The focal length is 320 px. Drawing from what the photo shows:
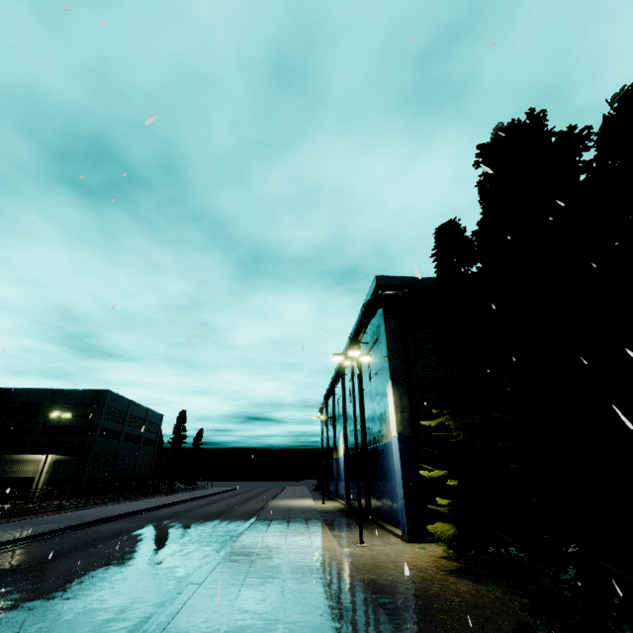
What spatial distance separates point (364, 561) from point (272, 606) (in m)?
6.23

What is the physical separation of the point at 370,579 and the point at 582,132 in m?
15.8

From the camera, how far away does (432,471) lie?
14.4 meters

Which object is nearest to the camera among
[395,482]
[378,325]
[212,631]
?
[212,631]

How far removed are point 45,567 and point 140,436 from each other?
56939 millimetres

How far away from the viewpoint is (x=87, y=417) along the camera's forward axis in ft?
160

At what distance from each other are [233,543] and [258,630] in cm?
989

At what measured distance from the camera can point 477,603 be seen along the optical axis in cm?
863

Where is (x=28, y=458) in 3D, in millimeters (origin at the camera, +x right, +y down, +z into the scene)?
(-35384, 17419, 38844)

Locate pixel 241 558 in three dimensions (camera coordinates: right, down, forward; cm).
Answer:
(-300, 973, 1273)

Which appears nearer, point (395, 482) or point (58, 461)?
point (395, 482)

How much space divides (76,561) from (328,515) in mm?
18858

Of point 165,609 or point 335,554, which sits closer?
point 165,609

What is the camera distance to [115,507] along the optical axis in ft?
104

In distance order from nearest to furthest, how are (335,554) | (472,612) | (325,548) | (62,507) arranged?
(472,612)
(335,554)
(325,548)
(62,507)

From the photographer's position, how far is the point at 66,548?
51.7 feet

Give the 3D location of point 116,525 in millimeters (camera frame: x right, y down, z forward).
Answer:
(-14347, 14985, 22672)

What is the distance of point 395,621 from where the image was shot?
7605 millimetres

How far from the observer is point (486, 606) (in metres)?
8.44

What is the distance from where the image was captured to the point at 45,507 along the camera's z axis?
30.2m

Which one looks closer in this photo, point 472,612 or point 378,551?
point 472,612

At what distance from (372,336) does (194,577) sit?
1971 centimetres

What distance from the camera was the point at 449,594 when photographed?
9.27 m
